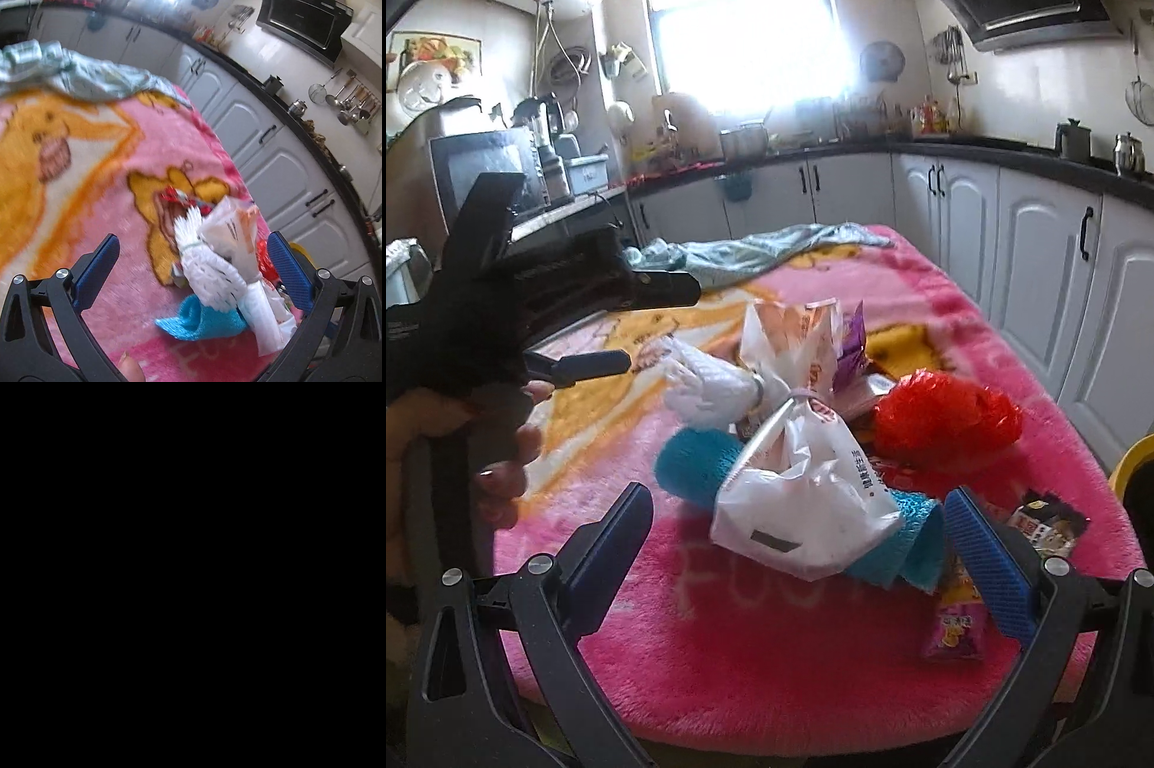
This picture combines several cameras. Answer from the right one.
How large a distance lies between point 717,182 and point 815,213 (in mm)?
494

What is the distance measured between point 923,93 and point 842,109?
548 mm

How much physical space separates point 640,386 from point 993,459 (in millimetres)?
329

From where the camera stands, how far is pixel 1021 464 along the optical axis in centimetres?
20.0

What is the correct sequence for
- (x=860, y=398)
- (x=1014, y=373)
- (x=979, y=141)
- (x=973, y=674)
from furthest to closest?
(x=979, y=141) > (x=1014, y=373) > (x=860, y=398) > (x=973, y=674)

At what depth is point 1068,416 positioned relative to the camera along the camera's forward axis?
72.6 centimetres

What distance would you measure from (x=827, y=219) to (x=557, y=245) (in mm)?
1707

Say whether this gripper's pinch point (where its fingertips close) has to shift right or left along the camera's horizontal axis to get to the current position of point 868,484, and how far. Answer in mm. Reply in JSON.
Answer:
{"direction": "right", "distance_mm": 27}

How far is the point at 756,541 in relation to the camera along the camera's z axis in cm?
12.4

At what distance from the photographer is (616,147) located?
154.4 cm

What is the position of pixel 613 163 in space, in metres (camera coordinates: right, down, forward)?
(-0.855, -1.169, 1.537)

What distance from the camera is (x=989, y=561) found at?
72 millimetres

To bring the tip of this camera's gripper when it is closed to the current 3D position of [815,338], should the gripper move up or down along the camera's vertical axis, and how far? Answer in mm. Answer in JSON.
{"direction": "up", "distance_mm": 66}

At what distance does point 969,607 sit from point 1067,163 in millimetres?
893

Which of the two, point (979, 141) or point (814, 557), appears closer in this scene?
point (814, 557)

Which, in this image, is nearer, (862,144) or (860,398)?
(860,398)

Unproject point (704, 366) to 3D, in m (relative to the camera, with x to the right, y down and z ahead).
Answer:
(-0.037, -0.010, 0.201)

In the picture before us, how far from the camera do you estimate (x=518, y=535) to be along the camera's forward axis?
229mm

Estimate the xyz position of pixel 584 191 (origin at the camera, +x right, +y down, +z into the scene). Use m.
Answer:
(-0.737, -0.742, 1.137)

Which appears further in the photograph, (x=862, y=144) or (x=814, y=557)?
(x=862, y=144)

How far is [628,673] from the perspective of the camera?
14.1 centimetres

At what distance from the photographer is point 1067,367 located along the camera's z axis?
2.311 feet

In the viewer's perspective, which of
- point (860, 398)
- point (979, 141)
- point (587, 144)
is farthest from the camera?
point (587, 144)

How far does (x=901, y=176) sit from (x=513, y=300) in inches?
68.40

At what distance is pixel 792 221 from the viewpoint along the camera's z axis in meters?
1.606

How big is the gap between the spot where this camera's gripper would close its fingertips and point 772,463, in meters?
0.019

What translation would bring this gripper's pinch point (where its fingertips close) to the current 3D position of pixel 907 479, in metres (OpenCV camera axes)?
(0.064, 0.015, 0.058)
